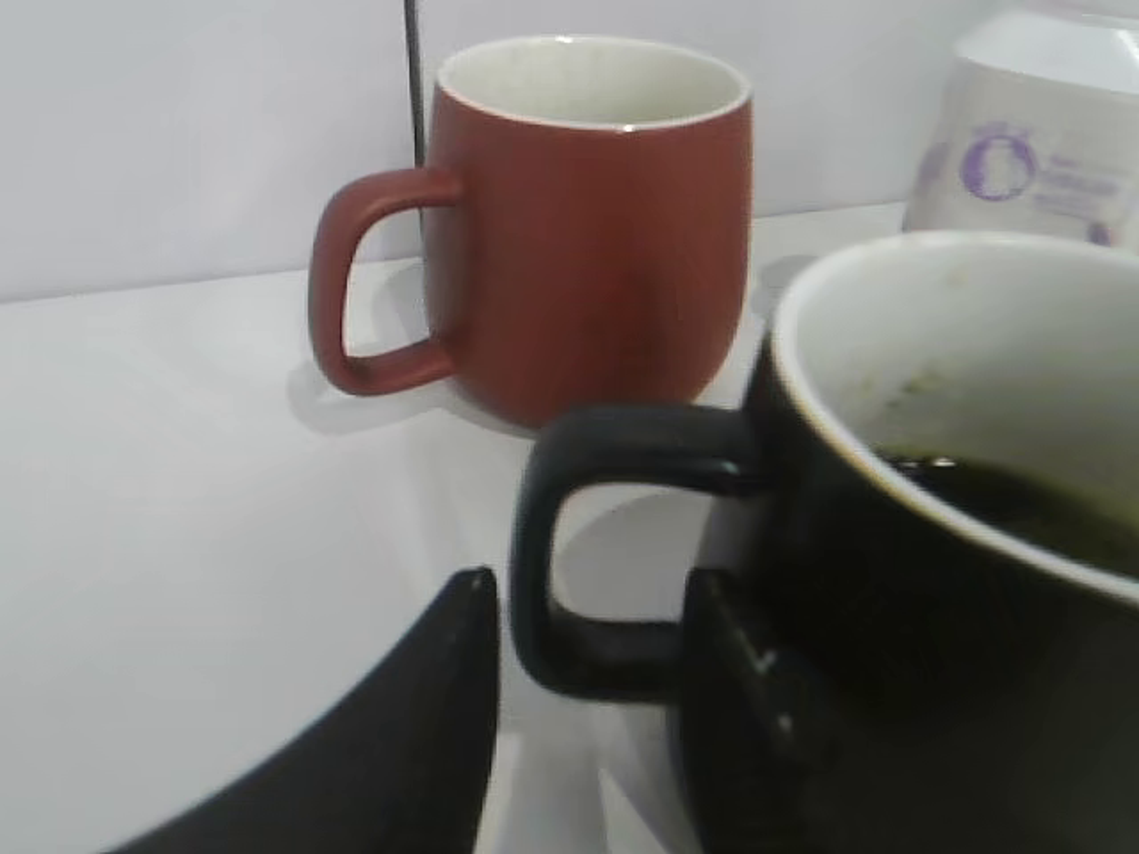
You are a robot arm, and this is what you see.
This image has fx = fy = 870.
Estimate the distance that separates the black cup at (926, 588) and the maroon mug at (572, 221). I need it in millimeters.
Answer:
127
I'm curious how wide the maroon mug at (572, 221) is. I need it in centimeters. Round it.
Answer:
11
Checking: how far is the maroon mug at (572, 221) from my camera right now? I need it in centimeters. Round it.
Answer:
20
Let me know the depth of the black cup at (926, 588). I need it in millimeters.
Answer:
90
